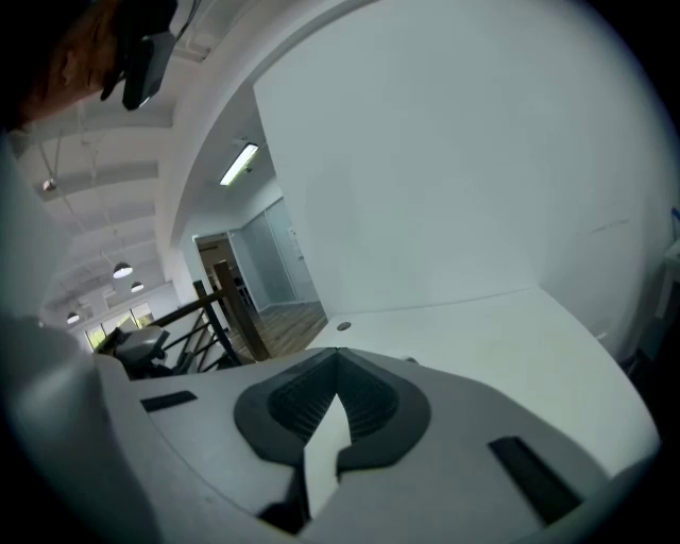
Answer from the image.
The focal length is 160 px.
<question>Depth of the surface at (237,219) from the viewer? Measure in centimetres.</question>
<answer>About 414.7 cm.</answer>
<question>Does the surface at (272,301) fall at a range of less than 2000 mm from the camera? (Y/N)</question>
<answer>N.</answer>
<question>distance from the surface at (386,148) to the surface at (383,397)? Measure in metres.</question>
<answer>About 0.606 m.</answer>
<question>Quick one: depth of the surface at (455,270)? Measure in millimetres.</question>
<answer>About 459 mm.</answer>
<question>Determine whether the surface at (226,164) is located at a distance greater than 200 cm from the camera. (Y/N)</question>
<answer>Y.</answer>
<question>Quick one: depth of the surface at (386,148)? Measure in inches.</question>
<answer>About 17.1 in.</answer>
